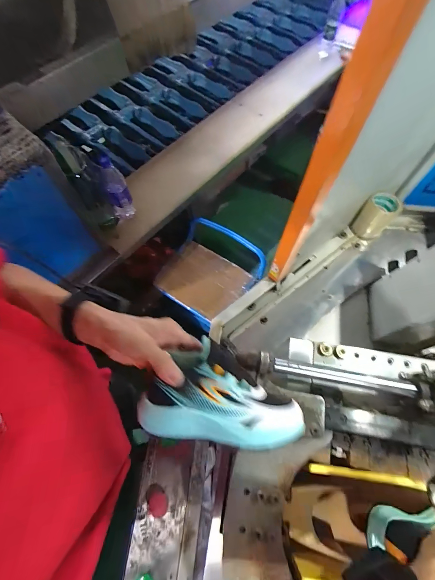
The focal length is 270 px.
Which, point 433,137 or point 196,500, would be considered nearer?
point 196,500

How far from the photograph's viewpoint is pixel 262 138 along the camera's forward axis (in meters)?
1.172

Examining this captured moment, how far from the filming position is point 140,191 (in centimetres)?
105.6

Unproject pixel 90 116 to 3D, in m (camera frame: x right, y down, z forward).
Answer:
(-0.632, -0.863, 1.347)

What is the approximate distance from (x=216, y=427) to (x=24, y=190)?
2.141 ft

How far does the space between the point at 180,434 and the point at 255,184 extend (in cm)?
229.3

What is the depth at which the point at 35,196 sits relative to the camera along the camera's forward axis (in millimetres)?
639

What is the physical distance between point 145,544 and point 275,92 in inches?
65.60

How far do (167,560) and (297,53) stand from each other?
1.946m

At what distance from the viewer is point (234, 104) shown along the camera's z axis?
1264 mm

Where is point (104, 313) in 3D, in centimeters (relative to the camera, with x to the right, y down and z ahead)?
(-14.5, 3.0, 34.8)

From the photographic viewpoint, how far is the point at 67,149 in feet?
2.314

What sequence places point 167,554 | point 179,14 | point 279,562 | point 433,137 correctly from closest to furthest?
1. point 279,562
2. point 167,554
3. point 433,137
4. point 179,14

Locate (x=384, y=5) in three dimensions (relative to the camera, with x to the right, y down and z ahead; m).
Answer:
(0.152, -0.259, 0.247)

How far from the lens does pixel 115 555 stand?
71.4cm

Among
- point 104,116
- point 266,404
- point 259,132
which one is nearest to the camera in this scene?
point 266,404

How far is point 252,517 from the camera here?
40.2 centimetres

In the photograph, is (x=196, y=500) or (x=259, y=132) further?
(x=259, y=132)

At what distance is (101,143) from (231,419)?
1440 millimetres

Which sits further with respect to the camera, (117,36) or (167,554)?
(117,36)

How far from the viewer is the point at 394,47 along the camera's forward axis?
0.287 metres

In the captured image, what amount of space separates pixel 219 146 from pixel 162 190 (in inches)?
12.63

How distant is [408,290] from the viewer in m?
0.648
